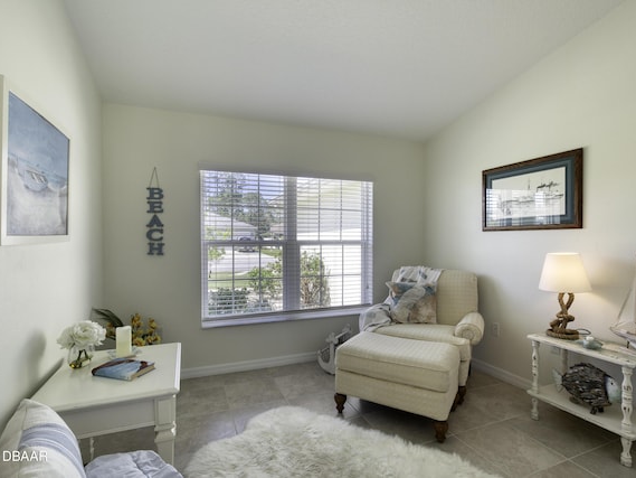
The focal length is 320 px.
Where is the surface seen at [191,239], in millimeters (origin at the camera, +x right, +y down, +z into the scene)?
(-1098, 0, 2777)

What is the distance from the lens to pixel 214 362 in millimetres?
2856

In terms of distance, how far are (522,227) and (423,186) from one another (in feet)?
4.16

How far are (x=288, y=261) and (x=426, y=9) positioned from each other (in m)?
2.21

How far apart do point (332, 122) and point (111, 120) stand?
1.89 m

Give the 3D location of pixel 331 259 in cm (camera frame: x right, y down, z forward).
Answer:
(14, 21, 334)

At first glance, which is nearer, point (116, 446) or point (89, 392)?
point (89, 392)

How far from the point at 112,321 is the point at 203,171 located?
4.55 feet

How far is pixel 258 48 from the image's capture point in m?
2.17

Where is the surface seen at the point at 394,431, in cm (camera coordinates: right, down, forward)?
(48, 122, 205)

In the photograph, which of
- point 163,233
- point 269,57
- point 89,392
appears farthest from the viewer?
point 163,233

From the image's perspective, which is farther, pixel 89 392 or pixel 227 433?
pixel 227 433

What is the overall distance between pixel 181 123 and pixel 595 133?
311 cm

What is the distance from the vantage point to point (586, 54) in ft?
7.28

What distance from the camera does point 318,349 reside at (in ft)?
10.5

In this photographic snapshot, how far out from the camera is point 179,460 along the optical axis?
5.78 feet

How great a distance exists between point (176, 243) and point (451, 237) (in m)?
2.67

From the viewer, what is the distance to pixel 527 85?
2.60m

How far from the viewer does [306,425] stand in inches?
79.9

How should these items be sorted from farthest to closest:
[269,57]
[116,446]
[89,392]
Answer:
[269,57], [116,446], [89,392]

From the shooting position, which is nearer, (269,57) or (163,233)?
(269,57)

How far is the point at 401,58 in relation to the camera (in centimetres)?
237

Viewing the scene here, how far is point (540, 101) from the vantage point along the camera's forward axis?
2.51 m
